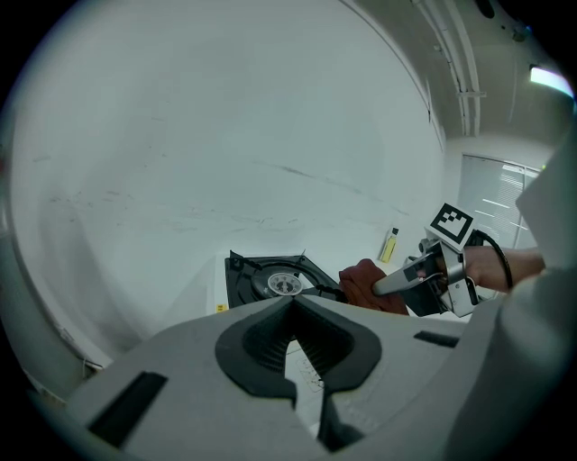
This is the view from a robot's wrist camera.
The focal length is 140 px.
What's the distance between the surface at column 202, row 192 and the surface at column 404, row 287? Reply in plain English.
About 40.7cm.
What's the front-to-back distance from the surface at column 404, row 287 to the surface at column 202, row 192, relative to the camera? Reply in plain English.
It's 10.8cm farther away.
How far away from the viewer does the surface at column 355, row 165 sit? Reply in plain English.
42.9cm, roughly.
Of the two, the surface at column 344, row 263 and the surface at column 325, row 325, which is closest to the camera? Reply in plain English.
The surface at column 325, row 325 is closest.
How far back from the lens is the surface at column 206, row 231? Reply in plain English.
About 29.1cm.
depth of the surface at column 208, row 285
Reply in plain English.
Approximately 32.6cm.
What's the distance between the surface at column 208, row 285 and the surface at column 206, row 231? Reply in plain English.
Somewhere around 15.6cm.
Can you estimate how far the surface at column 325, row 325 is from the surface at column 355, row 165? Reply in plain English.
Close to 50.8cm.
